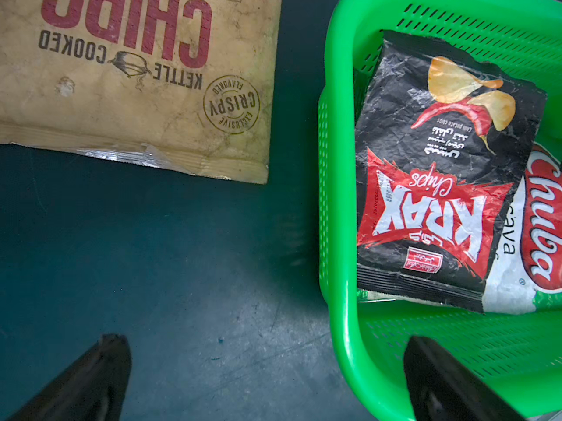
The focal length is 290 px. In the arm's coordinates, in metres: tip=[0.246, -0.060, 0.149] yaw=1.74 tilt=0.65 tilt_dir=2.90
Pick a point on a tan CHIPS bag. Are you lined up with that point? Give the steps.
Tan CHIPS bag: at (124, 60)
Going straight down, the gripper lands at: (216, 280)
Error right in the image ~ -0.069 m
Error up in the image ~ 0.148 m
Image right, in the arm's axes = (cos(yaw), sin(yaw)) = (cos(1.74), sin(1.74)) = (-0.168, 0.986)
Image up, in the arm's axes = (-sin(yaw), cos(yaw)) = (-0.986, -0.168)
Move = error right * image right + error up * image up = -0.069 * (-0.168, 0.986) + 0.148 * (-0.986, -0.168) = (-0.134, -0.093) m
Goal = tip + move = (0.246, -0.060) + (-0.134, -0.093) = (0.112, -0.153) m
Length of the move = sqrt((-0.134)**2 + (-0.093)**2) = 0.163 m
Lined up (within 0.02 m)? 0.163 >= 0.02, so no
